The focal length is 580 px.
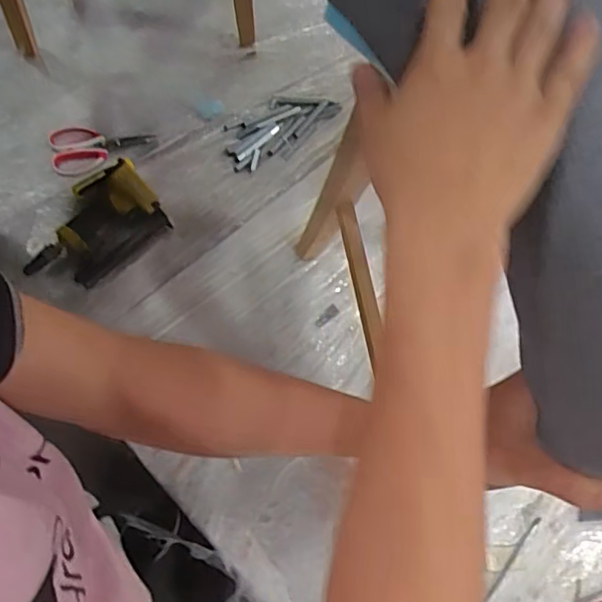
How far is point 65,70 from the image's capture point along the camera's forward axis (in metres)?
1.087

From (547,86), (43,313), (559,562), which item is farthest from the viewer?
(559,562)

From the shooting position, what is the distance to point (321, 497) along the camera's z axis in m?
0.868

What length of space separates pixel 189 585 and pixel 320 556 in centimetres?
60.2

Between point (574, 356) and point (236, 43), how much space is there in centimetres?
103.2

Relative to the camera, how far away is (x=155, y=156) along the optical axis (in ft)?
3.406

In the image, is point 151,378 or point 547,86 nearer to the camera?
point 547,86

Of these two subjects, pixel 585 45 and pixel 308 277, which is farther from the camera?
pixel 308 277

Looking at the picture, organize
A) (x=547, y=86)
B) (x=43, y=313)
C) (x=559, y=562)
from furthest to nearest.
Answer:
(x=559, y=562) → (x=43, y=313) → (x=547, y=86)

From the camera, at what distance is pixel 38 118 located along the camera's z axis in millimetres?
1049

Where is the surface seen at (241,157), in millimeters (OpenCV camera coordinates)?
(-107, -259, 1053)

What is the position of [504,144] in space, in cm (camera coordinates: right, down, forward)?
(10.0, -7.7, 28.8)

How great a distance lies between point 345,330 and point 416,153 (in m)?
0.690

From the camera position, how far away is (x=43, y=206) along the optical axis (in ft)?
3.162

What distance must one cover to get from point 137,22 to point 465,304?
3.647 ft

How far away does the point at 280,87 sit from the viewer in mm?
1118

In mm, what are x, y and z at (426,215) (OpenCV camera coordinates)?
(62, -42, 289)

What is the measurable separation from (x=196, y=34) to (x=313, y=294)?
58.5 centimetres

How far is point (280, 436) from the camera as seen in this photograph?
412mm

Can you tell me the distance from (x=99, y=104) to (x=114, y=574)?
2.816 feet

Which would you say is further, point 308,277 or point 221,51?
point 221,51

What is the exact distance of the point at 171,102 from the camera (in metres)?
1.074

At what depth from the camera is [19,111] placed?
3.435 ft
